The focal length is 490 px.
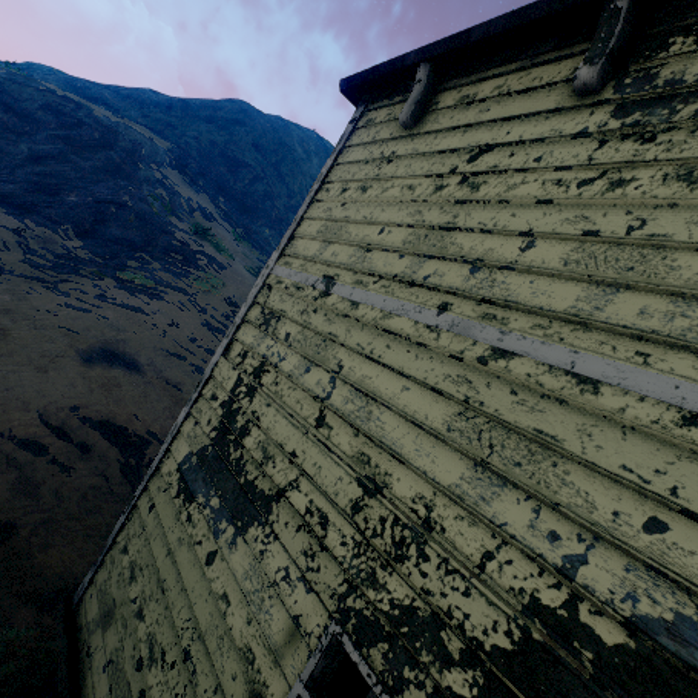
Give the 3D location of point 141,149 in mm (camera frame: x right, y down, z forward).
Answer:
(-11602, -11209, 29814)

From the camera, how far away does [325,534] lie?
279 centimetres

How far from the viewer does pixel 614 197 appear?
235 centimetres

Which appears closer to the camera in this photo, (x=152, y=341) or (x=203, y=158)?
(x=152, y=341)

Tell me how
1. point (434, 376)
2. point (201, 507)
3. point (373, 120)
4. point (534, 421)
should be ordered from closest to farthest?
point (534, 421)
point (434, 376)
point (201, 507)
point (373, 120)

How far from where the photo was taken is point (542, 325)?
2.33 metres

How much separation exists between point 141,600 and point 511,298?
381cm

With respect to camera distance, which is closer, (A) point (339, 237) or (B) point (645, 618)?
(B) point (645, 618)

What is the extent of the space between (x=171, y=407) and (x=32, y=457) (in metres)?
3.87

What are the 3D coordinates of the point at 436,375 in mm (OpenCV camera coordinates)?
(496, 150, 2716)

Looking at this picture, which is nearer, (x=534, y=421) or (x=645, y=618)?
(x=645, y=618)

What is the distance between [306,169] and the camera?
45845 millimetres

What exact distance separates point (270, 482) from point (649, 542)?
8.19ft

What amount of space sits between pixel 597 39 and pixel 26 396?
1102 cm

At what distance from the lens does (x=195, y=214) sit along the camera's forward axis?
96.9 ft

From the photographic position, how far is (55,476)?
911 cm

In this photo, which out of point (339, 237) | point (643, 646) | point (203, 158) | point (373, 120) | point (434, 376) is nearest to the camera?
point (643, 646)

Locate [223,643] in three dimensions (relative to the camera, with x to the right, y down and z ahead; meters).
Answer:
(-0.78, 1.86, 3.05)

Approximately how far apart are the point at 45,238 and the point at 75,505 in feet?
49.5

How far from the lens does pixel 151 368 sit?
45.5 feet

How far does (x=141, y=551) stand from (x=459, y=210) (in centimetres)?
398

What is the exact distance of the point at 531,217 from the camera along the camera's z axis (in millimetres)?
2731

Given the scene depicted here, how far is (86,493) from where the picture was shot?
9239 millimetres
